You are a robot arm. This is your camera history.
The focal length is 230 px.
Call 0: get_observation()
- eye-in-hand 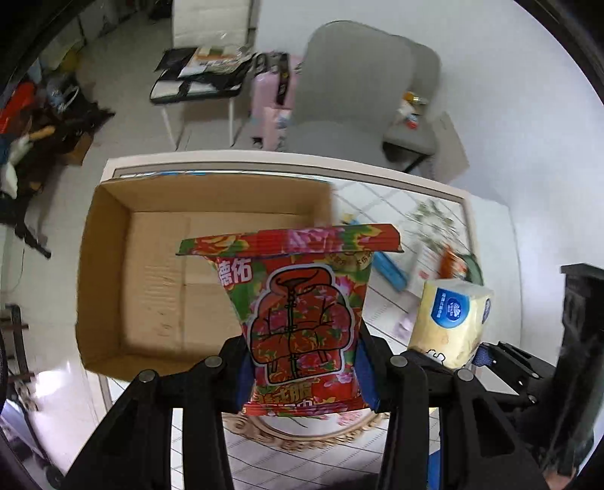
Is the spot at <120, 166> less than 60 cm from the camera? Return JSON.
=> {"result": true}
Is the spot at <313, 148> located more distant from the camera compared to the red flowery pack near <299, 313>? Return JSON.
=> {"result": true}
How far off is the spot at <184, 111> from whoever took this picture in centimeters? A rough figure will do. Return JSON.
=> {"result_cm": 111}
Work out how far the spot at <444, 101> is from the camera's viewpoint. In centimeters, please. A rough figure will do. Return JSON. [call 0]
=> {"result_cm": 82}
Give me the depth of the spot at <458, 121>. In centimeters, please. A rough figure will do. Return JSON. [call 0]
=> {"result_cm": 77}
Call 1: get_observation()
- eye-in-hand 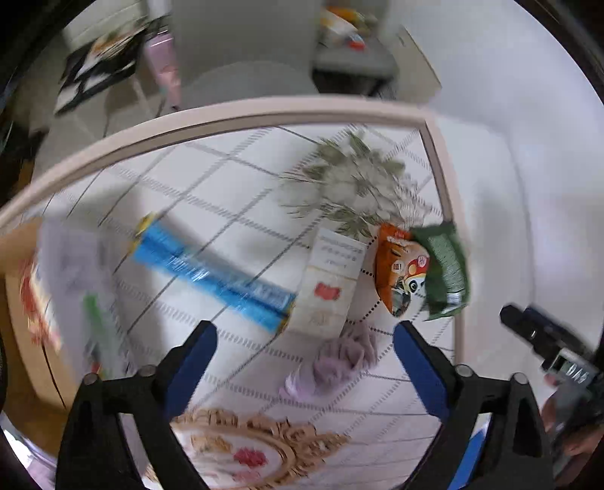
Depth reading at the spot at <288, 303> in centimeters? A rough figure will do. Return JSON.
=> {"result_cm": 21}
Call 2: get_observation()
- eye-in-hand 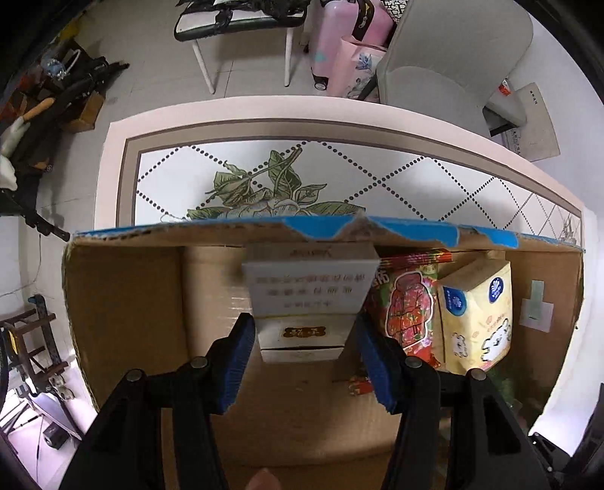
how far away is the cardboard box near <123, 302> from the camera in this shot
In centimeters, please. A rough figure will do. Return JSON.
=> {"result_cm": 9}
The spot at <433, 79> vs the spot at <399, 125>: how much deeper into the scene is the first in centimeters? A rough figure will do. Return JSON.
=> {"result_cm": 27}
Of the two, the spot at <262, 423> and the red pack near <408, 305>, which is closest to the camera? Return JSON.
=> {"result": "red pack near <408, 305>"}
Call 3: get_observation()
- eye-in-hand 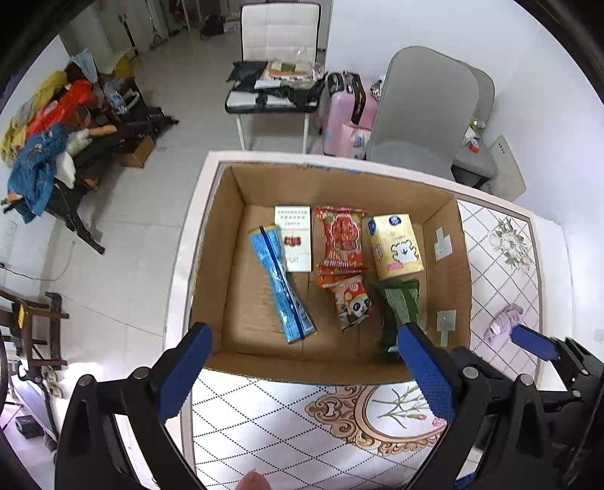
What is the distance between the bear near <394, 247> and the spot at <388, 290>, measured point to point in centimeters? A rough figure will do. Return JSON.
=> {"result_cm": 6}
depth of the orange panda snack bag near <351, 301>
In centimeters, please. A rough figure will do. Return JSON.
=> {"result_cm": 29}
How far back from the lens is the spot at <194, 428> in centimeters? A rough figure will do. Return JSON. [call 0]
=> {"result_cm": 5}
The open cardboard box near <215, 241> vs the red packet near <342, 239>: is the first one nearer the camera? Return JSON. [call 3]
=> {"result": true}
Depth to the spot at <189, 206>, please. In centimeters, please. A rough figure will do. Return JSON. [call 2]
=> {"result_cm": 16}
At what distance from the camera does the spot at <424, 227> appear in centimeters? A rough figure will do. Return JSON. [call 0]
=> {"result_cm": 44}
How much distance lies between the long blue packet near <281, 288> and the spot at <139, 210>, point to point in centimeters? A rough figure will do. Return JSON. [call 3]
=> {"result_cm": 130}
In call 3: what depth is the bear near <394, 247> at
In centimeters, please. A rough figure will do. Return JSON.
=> {"result_cm": 31}
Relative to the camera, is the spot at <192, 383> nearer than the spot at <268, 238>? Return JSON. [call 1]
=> {"result": true}
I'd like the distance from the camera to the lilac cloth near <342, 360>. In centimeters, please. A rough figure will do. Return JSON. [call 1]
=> {"result_cm": 21}
